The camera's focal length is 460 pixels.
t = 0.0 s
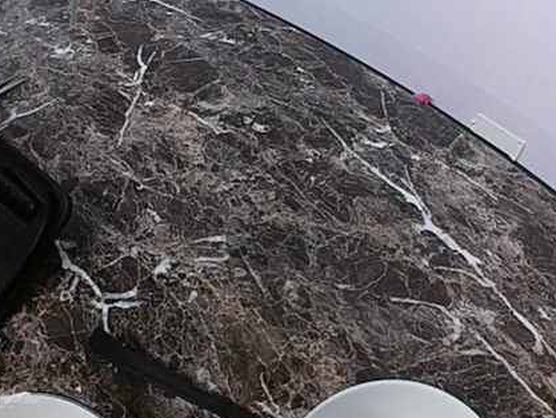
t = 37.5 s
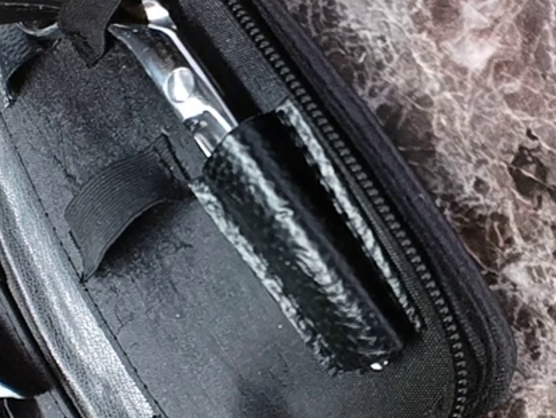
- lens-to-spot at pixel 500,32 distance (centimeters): 8.1
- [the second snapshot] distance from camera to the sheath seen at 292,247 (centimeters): 9.0
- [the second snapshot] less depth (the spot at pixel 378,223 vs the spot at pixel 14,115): spot at pixel 378,223
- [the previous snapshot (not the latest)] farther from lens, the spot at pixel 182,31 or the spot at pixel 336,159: spot at pixel 182,31
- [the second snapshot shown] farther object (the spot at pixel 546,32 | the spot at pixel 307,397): spot at pixel 307,397
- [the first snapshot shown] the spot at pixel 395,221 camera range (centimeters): 35.5
